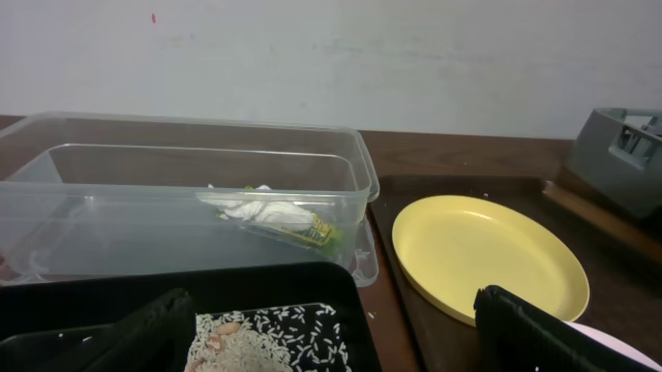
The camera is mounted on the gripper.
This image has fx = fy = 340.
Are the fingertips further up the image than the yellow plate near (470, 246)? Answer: No.
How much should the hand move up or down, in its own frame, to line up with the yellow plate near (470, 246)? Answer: 14.4 centimetres down.
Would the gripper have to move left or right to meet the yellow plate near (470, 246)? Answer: Right.
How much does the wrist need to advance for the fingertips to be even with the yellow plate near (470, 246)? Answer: 22.4 centimetres.
